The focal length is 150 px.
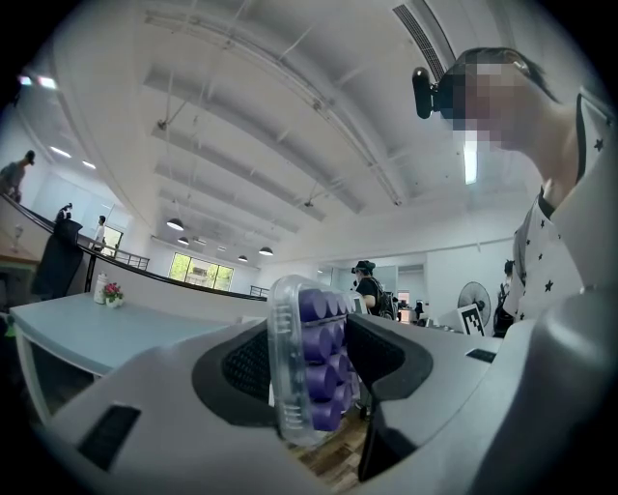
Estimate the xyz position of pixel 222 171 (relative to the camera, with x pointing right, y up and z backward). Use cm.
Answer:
(-230.1, 193.8, -326.6)

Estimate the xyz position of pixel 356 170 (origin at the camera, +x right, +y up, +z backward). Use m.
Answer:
(0.984, 1.573, -2.803)

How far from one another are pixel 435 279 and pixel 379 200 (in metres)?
2.291

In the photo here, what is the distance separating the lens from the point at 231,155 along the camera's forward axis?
2802 mm

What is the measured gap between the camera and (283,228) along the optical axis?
18.470 feet

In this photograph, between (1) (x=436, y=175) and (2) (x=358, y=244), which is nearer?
(1) (x=436, y=175)

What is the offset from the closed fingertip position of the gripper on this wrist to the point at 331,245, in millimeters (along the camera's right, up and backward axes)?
(670, 56, -4423)

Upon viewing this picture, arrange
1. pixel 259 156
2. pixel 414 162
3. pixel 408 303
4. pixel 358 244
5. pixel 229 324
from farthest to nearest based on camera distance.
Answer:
pixel 408 303, pixel 358 244, pixel 259 156, pixel 414 162, pixel 229 324

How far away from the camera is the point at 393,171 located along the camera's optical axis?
91.39 inches

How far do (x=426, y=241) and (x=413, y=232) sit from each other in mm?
350

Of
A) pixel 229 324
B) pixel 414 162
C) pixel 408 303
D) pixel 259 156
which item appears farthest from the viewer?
pixel 408 303

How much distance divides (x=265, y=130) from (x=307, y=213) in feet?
9.059

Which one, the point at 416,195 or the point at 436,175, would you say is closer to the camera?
the point at 436,175

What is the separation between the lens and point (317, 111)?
5.136 feet

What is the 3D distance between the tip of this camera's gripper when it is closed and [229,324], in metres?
1.336

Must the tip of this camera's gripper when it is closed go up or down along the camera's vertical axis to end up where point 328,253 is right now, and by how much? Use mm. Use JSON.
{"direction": "down", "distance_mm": 215}

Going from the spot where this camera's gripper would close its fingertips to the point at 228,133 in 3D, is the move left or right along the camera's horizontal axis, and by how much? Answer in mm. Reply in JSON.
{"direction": "left", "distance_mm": 1618}

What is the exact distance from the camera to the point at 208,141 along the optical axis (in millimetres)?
2387

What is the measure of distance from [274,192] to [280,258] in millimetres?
3222

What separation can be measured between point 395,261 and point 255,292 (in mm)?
5522

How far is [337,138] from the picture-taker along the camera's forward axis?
216.4cm

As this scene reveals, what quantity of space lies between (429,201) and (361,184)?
1.610 meters

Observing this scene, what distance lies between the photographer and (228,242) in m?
6.288

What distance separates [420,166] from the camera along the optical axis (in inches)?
84.48

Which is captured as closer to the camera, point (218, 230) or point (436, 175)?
point (436, 175)

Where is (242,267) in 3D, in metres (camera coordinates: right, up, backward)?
(-3.067, -1.013, -6.272)

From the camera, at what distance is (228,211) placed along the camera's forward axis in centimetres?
495.6
